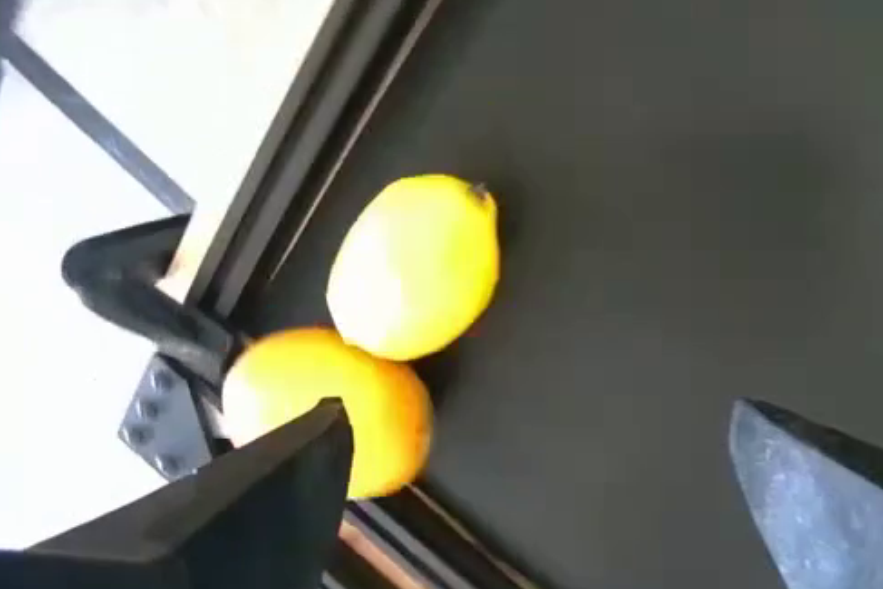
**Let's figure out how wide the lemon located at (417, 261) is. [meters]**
Close to 0.045 m.

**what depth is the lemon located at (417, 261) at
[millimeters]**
About 164 mm.

